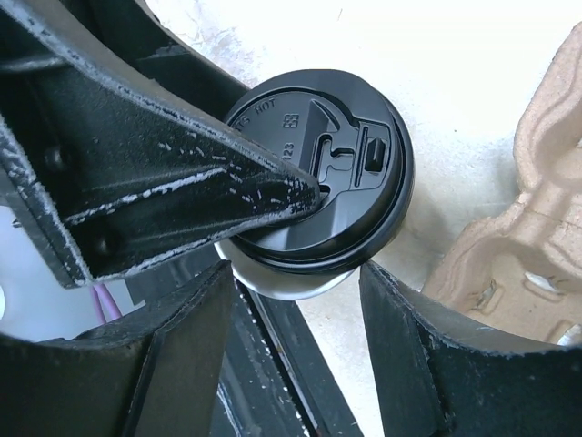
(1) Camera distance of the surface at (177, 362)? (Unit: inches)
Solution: 3.2
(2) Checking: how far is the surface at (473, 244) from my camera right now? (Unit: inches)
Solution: 7.0
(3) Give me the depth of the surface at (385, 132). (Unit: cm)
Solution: 12.7
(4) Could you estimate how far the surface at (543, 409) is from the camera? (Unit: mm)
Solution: 43
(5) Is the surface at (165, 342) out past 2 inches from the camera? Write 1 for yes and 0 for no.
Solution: 1
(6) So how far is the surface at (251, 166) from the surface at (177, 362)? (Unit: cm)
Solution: 6.1
